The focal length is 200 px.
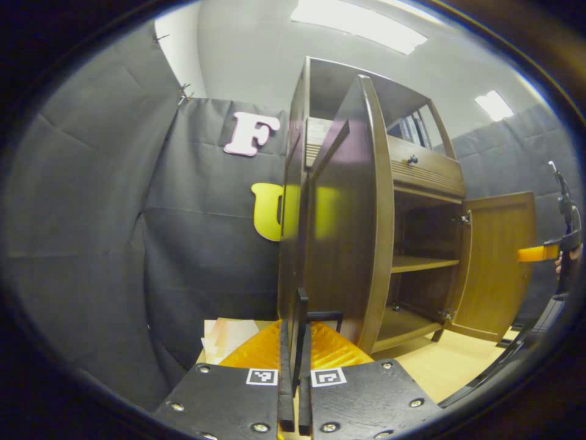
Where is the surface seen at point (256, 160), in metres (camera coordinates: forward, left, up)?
(0.976, 0.193, 0.359)

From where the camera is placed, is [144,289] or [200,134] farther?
[200,134]

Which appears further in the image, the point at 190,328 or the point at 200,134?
the point at 200,134

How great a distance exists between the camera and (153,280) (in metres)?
0.666

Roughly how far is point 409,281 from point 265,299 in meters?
0.702

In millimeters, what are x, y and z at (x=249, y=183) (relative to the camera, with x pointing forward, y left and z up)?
(946, 217, 212)

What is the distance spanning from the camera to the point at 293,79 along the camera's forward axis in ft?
5.719

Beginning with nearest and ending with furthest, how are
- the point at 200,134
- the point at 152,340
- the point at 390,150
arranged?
1. the point at 390,150
2. the point at 152,340
3. the point at 200,134

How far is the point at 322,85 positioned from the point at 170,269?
1.158 meters

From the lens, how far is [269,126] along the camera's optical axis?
1026 millimetres

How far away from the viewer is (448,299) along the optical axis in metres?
0.475

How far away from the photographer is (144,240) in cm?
66.3

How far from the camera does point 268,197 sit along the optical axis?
957 millimetres

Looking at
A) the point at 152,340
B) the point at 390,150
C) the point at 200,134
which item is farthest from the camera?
the point at 200,134

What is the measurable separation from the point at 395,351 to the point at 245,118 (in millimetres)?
1462

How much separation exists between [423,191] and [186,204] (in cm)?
93.2

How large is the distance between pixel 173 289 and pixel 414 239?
1138mm

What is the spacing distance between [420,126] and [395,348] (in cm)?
103.4

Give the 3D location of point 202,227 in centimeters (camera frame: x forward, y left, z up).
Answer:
(82.2, 41.2, -3.6)

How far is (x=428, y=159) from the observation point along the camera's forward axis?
0.467 meters

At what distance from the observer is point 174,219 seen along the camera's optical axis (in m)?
0.766

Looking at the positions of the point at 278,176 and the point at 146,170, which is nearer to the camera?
the point at 146,170

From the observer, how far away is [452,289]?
0.475 m
